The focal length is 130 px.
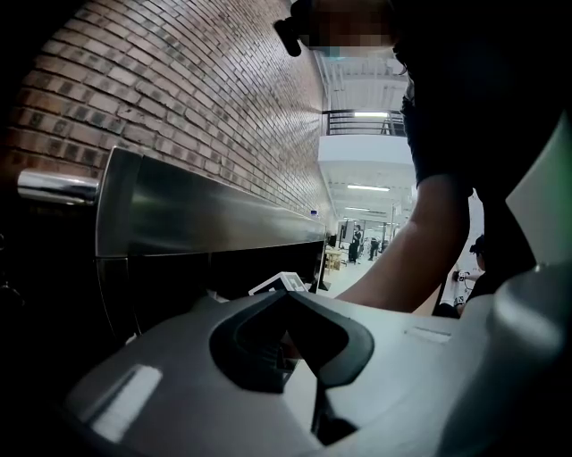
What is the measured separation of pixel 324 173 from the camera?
3078 millimetres

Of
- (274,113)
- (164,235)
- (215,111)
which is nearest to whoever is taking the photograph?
(164,235)

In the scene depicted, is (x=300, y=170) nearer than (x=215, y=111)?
No

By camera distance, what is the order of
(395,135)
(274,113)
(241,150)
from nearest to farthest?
(241,150) < (274,113) < (395,135)

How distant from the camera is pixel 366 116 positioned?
2.319 metres

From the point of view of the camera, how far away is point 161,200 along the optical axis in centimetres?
8.3

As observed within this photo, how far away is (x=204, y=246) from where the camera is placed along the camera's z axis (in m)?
0.124

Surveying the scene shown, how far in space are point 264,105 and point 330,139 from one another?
6.950ft

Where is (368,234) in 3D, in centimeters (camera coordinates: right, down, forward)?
(302.7, 28.3, 446.4)

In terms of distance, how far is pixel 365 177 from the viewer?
9.355 ft

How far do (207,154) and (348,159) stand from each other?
8.336 ft

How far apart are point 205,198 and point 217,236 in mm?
43

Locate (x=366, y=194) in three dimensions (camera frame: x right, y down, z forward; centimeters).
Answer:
(259.5, -104.3, 387.2)

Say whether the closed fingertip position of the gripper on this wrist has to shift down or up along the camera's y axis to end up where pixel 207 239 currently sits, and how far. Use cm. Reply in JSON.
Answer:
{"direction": "up", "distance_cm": 4.0}

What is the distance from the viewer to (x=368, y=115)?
7.541 feet

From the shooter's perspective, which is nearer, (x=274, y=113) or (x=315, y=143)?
(x=274, y=113)

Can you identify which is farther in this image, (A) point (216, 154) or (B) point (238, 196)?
(A) point (216, 154)

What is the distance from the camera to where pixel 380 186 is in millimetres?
3154

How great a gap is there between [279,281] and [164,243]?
156 mm

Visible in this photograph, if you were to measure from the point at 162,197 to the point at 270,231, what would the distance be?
16.3 centimetres

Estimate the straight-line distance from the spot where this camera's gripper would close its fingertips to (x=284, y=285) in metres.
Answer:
0.089

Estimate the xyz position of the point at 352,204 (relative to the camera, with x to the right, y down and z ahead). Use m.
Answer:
(2.440, -0.797, 4.591)

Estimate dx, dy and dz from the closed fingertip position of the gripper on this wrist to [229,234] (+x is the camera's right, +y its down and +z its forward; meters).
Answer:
(-0.074, -0.044, 0.041)

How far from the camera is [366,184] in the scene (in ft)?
10.541

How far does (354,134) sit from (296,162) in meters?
1.886

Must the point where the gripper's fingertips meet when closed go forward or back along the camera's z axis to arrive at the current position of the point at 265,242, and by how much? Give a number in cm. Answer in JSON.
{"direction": "forward", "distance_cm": 10.8}

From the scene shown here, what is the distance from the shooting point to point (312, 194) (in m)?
2.411
